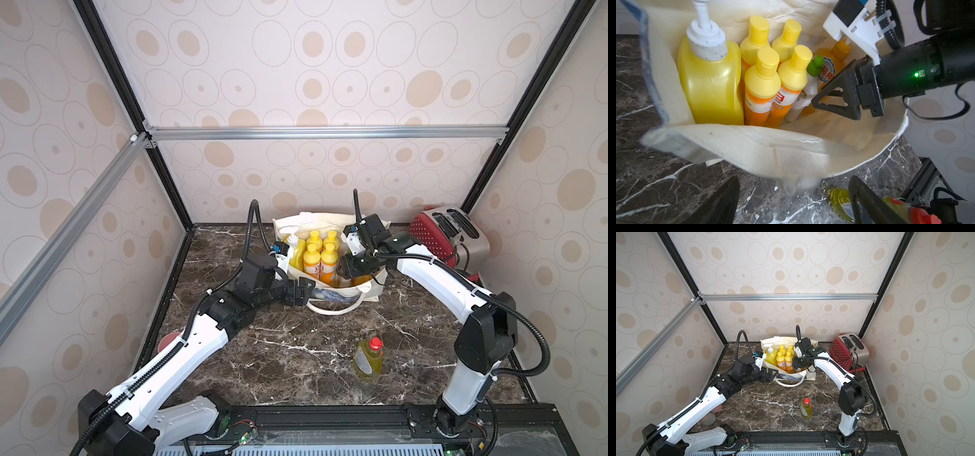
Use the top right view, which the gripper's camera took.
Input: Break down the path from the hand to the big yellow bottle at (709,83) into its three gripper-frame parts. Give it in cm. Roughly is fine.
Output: left 10, up 5, forward 8
